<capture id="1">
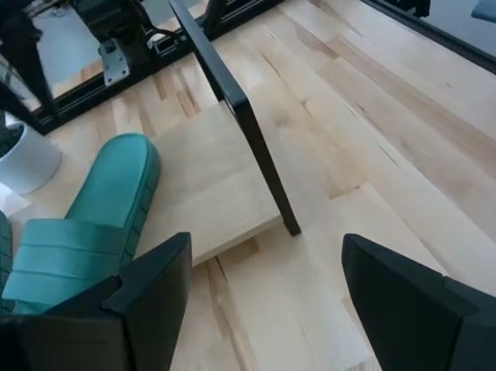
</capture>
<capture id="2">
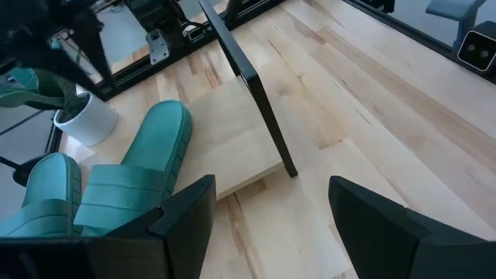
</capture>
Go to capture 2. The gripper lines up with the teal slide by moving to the left.
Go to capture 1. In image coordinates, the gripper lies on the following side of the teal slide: right.
